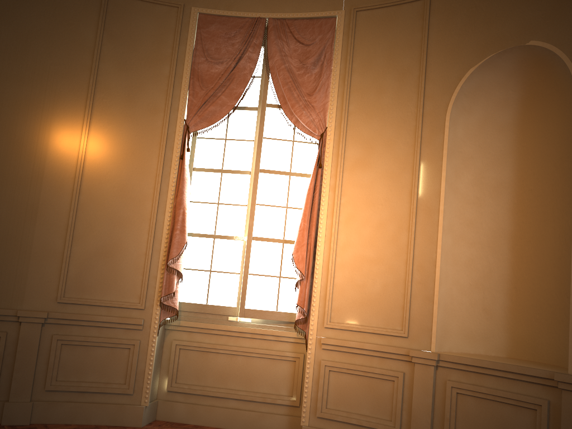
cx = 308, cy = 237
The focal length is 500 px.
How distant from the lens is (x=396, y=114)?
4.09m

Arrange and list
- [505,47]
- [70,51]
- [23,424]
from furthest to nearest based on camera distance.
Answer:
1. [70,51]
2. [23,424]
3. [505,47]

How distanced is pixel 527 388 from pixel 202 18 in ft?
13.5

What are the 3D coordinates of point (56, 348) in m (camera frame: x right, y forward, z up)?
(-2.07, 4.07, -0.92)

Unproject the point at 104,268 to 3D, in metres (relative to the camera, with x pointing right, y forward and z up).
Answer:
(-1.75, 4.24, -0.27)

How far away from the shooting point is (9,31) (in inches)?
162

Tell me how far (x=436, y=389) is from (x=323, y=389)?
0.91 meters

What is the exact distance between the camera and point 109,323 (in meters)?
4.18

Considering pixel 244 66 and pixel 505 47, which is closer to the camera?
pixel 505 47

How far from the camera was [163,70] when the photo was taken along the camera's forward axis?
14.8 ft

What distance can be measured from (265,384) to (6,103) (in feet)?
10.5

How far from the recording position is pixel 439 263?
146 inches

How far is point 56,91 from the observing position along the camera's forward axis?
167 inches

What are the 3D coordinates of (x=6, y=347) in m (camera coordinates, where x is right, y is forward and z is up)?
(-2.42, 3.96, -0.88)

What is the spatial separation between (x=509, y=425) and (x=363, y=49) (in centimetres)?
317

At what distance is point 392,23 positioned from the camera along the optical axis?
4232 mm

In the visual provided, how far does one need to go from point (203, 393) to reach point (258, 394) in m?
0.49

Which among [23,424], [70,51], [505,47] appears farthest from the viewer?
[70,51]

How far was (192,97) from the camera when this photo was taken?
177 inches

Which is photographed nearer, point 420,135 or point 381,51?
point 420,135

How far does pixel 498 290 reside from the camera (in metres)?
3.83

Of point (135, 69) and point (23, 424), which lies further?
point (135, 69)

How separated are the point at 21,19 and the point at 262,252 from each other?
111 inches
